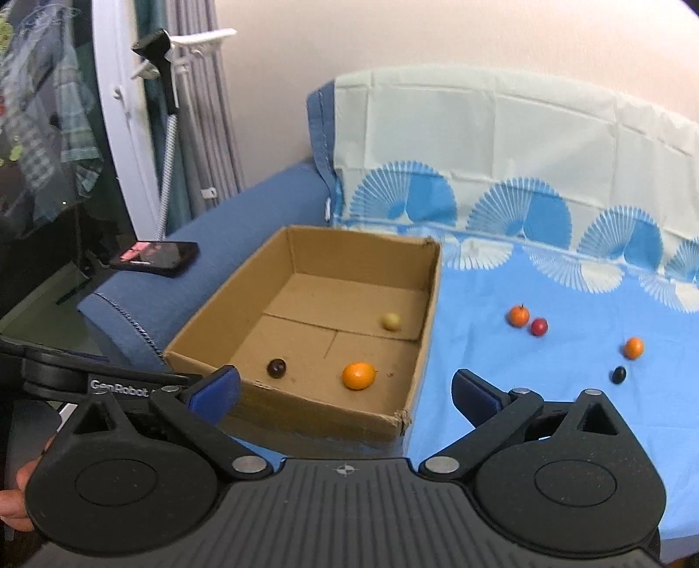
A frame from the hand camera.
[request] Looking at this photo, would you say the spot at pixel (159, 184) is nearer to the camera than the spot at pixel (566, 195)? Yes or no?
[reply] no
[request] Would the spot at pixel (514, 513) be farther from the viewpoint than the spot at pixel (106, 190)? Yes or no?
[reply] no
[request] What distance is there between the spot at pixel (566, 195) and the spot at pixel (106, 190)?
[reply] The vector from the spot at pixel (566, 195) to the spot at pixel (106, 190) has a length of 170.7 cm.
